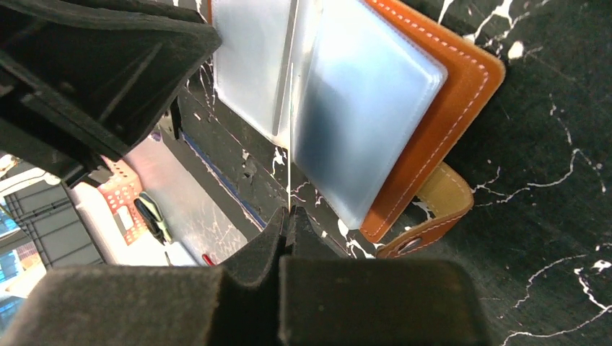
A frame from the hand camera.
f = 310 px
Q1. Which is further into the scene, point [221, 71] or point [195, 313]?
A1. point [221, 71]

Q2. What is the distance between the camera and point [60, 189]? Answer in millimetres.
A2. 2347 mm

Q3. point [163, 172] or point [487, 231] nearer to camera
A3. point [487, 231]

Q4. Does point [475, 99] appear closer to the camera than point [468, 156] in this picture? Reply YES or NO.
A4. YES

